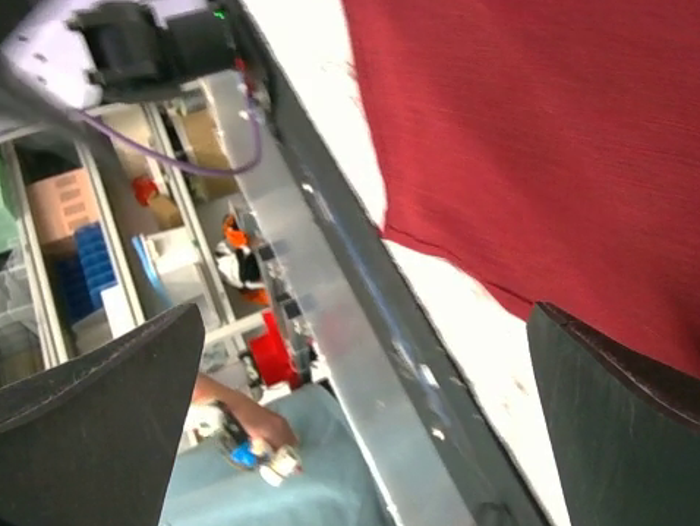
### From where this photo was taken, how far away is pixel (157, 179) (centimeters)? Format: JSON
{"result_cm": 271.0}

### Guess how far pixel (24, 217) is from the lens. (in centimeters) Format: JSON
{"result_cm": 255.6}

### Pixel (451, 151) and pixel (246, 65): how much farther off is the second one (centimeters)? Format: JSON
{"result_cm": 32.6}

### Farther one, pixel (232, 257) or pixel (516, 47)? Format: JSON
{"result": "pixel (232, 257)"}

### Check: pixel (609, 141) nearer than 30 centimetres to camera? Format: JSON
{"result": true}

